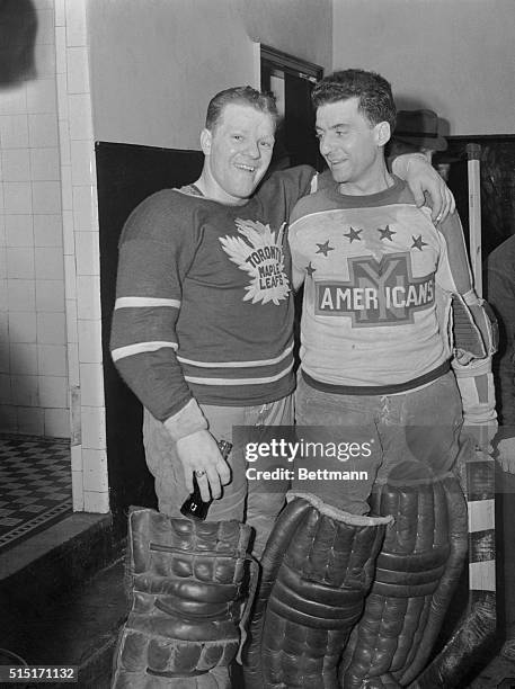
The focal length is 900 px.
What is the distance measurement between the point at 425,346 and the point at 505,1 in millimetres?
2563

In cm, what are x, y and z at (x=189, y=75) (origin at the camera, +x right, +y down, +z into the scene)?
(-18, -72, 239)

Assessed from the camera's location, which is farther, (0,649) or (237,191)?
(0,649)

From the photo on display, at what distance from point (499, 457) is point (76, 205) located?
3.61ft

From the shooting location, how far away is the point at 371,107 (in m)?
1.38

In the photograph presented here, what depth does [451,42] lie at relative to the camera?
3.62m

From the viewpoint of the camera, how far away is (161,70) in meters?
2.26

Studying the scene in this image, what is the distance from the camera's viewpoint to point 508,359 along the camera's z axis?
6.86 feet

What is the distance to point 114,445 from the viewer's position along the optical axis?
7.09 feet

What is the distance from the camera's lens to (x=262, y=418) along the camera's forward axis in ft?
4.65

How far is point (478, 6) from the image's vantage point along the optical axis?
354 cm

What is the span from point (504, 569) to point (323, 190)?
102 cm

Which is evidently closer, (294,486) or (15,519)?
(294,486)

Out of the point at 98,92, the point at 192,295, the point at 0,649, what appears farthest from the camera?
the point at 98,92

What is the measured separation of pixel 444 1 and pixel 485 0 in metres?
0.25

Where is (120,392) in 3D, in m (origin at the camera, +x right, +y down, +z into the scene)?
(-0.33, 0.11, 2.15)

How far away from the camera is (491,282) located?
216 cm

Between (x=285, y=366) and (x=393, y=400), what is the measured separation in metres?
0.18

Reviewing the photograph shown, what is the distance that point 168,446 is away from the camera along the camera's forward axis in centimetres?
138

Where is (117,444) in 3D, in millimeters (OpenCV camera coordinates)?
(-338, 241, 2170)

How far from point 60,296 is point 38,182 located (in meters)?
0.37

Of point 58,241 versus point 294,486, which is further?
point 58,241

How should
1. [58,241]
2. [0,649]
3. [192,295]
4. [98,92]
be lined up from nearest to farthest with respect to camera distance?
[192,295]
[0,649]
[98,92]
[58,241]
